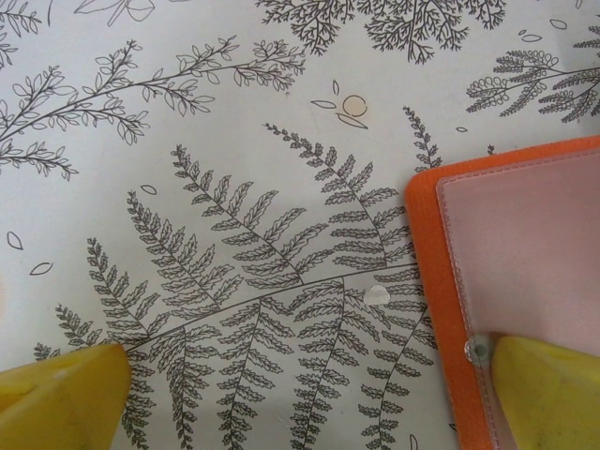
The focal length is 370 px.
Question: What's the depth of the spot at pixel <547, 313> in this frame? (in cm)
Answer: 9.9 cm

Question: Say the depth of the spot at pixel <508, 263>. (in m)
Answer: 0.100 m

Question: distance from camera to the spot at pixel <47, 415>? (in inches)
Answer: 2.6 in

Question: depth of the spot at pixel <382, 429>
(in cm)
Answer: 9.9 cm

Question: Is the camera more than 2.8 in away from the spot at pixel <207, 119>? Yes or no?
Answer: Yes

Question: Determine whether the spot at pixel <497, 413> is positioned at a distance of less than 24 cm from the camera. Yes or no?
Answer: Yes

